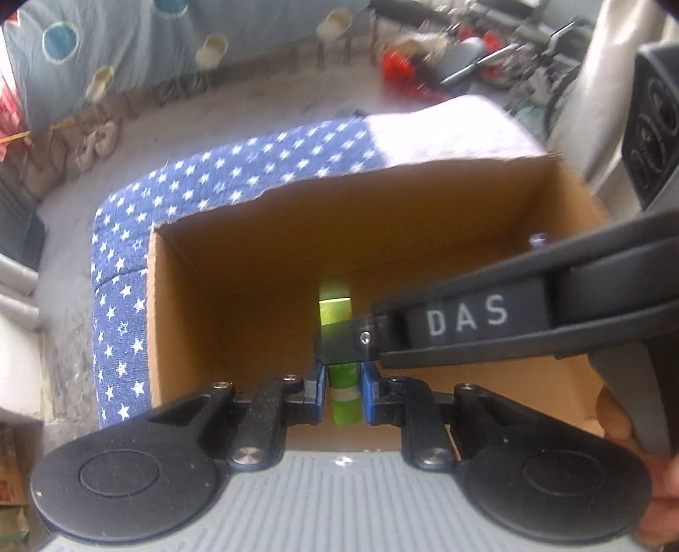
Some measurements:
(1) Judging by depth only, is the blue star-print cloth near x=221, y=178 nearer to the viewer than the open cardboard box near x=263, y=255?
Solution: No
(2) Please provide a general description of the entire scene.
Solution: A gripper with black jaws holds a green object above an open container, while a dark arm reaches in from the right, where part of a person's hand is visible. Patterned fabric lies beneath the container. The background shows a grey floor with footwear, a hanging cloth and assorted clutter.
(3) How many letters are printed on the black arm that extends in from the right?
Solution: Three letters.
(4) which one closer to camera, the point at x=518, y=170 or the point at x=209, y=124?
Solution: The point at x=518, y=170
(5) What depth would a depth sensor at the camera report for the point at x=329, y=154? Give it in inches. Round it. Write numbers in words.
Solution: Fourteen inches
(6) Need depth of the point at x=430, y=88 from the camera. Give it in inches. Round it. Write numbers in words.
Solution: Thirty-five inches
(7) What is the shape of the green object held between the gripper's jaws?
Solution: The green object is long and narrow, resembling an upright stick.
